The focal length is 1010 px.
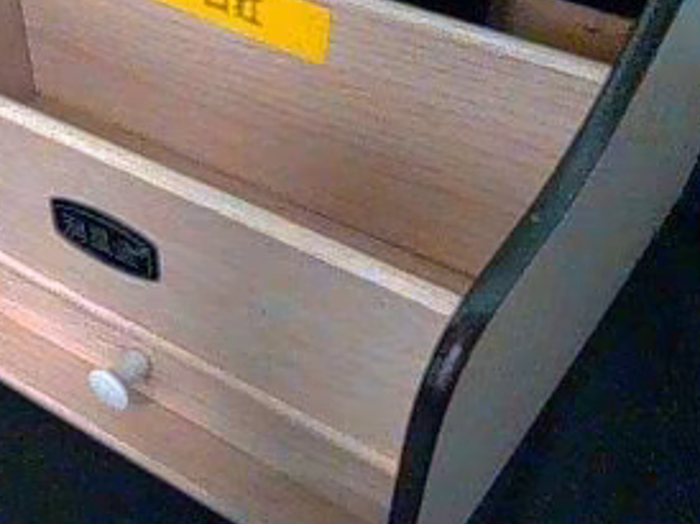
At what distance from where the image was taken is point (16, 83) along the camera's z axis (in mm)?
284

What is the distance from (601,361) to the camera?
0.289m

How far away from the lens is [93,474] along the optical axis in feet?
0.821

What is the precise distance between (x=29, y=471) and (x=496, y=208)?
0.434ft

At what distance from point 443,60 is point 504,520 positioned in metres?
0.110

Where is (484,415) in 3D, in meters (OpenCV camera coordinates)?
(0.026, 0.030, 0.203)

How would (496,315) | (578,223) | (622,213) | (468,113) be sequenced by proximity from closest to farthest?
(496,315) < (578,223) < (468,113) < (622,213)

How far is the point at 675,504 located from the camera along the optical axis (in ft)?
0.841

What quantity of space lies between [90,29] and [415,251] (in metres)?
0.104

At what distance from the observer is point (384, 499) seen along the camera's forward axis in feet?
0.740

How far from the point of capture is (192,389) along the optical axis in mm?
243

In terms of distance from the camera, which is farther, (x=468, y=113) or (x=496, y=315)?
(x=468, y=113)

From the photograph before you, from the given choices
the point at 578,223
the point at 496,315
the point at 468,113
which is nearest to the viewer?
the point at 496,315

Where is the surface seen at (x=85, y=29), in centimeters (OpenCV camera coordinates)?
(-7.0, -6.2, 26.7)

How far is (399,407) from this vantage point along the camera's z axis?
7.72 inches

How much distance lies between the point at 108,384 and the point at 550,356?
10.5cm

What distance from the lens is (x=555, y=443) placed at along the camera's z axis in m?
0.267

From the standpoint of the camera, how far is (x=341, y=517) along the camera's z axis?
23.8 cm

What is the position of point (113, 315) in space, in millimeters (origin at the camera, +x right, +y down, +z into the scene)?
(-55, 12, 232)

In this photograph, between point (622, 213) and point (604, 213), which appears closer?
point (604, 213)

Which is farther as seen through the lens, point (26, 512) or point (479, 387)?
point (26, 512)

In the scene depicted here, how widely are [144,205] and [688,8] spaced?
10.9 centimetres

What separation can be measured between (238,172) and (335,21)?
0.058m
